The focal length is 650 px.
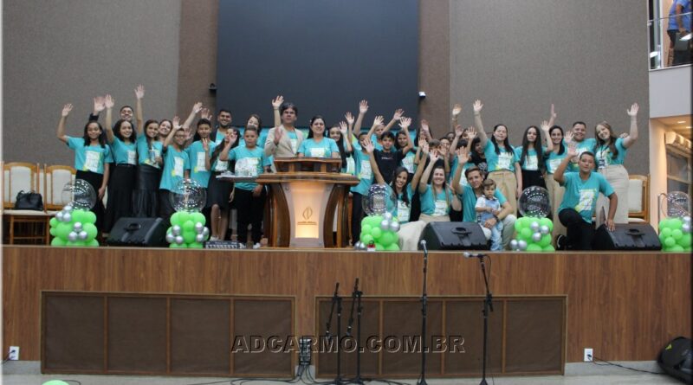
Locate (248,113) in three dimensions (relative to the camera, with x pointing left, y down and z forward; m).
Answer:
(1.45, -1.16, 9.55)

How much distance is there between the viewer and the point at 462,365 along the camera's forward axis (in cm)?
513

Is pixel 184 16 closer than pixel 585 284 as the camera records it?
No

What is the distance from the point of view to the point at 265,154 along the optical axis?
6680 mm

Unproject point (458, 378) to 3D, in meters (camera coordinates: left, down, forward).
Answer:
(-0.89, 1.47, 5.13)

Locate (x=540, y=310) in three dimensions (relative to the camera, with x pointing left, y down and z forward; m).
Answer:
(-1.56, 0.95, 5.23)

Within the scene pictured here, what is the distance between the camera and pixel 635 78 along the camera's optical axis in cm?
981

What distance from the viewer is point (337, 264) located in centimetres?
511

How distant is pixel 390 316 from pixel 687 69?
667cm

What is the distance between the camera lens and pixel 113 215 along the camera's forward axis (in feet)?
22.2

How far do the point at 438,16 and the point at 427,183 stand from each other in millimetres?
4403

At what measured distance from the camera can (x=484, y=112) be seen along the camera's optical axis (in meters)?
10.0

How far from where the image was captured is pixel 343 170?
7281 millimetres

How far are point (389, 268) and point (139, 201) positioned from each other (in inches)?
119

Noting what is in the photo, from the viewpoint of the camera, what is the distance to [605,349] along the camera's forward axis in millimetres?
5281

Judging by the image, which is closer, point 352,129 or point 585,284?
point 585,284

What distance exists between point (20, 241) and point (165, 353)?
3762 mm

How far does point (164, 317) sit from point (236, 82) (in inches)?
206

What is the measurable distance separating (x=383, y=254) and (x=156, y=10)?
6.58 meters

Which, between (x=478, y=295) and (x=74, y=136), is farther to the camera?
(x=74, y=136)

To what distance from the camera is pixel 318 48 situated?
385 inches
